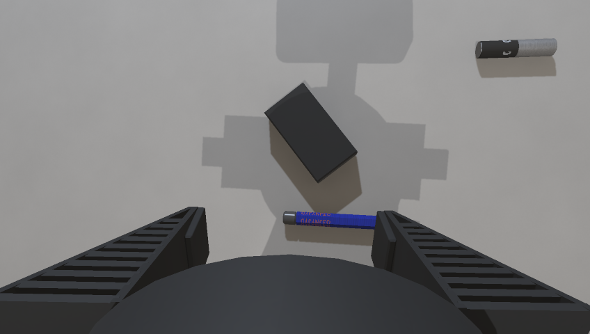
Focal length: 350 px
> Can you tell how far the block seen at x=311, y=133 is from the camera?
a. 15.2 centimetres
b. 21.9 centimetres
b
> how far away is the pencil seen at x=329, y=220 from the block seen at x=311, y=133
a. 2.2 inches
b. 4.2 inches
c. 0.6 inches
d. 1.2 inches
a
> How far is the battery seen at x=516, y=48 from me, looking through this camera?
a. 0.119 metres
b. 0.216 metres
b
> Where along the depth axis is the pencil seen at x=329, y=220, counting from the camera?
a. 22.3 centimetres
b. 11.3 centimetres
a
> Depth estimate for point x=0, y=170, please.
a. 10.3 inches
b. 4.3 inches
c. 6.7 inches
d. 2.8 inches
a
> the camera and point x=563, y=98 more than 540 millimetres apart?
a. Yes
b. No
b
